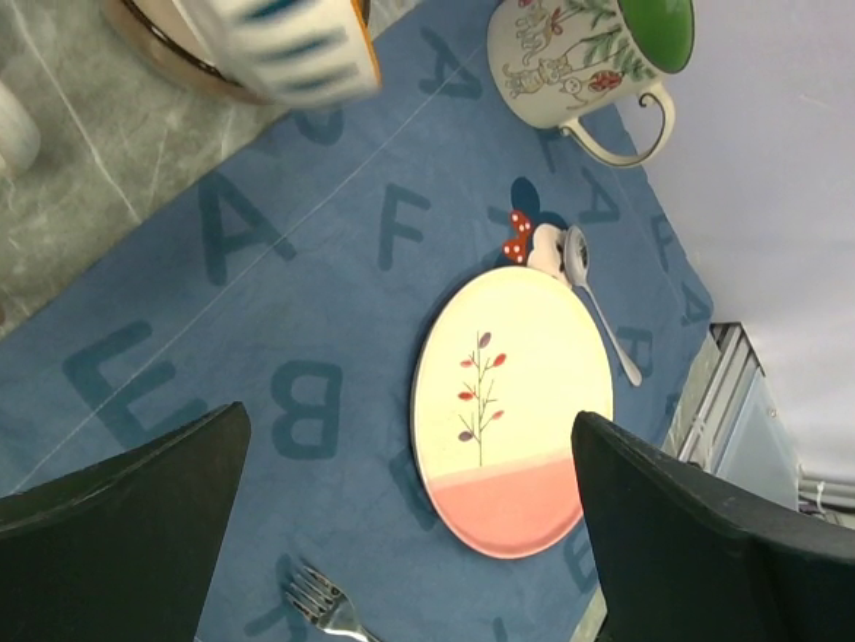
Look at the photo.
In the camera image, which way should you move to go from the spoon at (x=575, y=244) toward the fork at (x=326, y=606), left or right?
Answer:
left
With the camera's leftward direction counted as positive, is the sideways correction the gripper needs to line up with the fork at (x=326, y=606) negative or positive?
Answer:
positive
